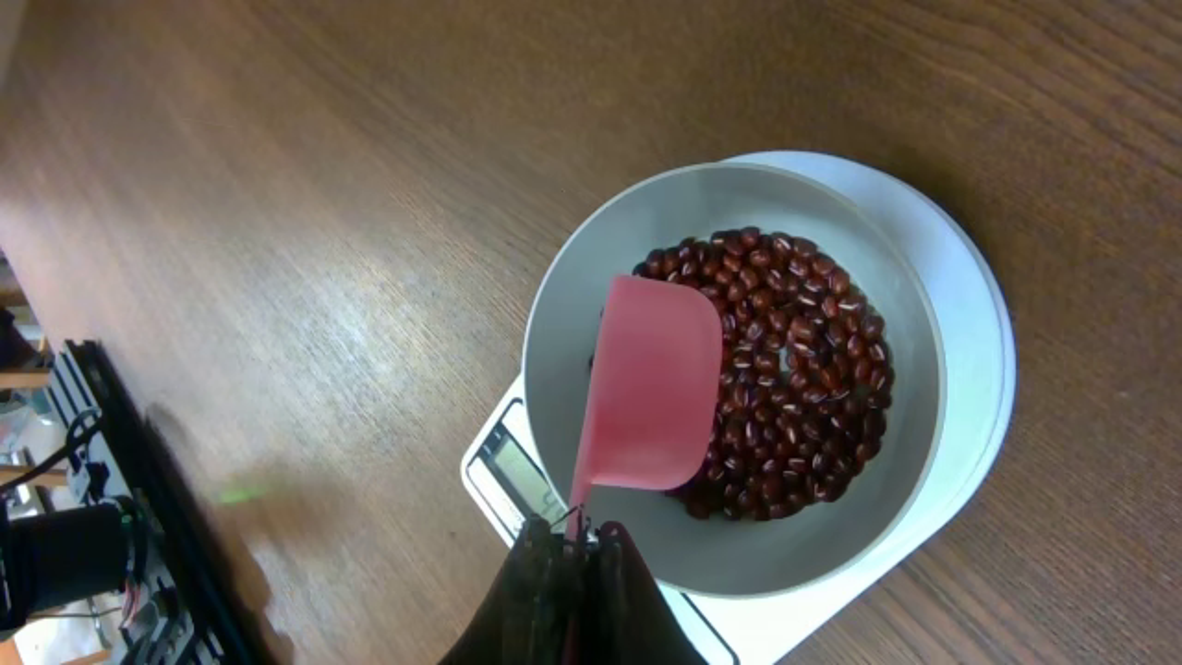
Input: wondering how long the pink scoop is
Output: The overall length of the pink scoop works out to 42 mm.
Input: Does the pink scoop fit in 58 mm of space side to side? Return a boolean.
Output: true
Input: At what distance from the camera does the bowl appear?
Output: The bowl has a depth from the camera of 180 mm.
